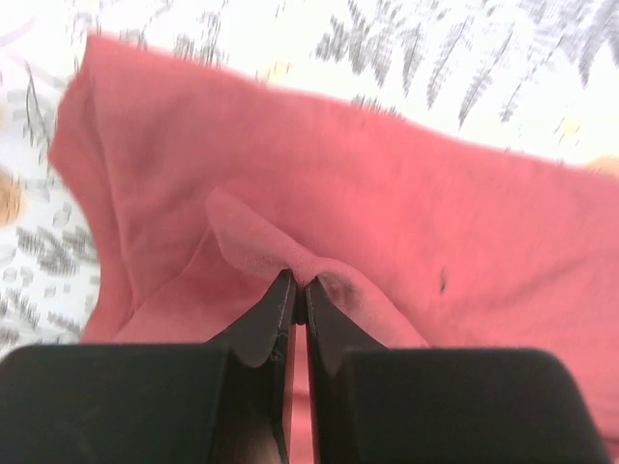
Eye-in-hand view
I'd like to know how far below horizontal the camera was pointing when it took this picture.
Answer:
around 78 degrees
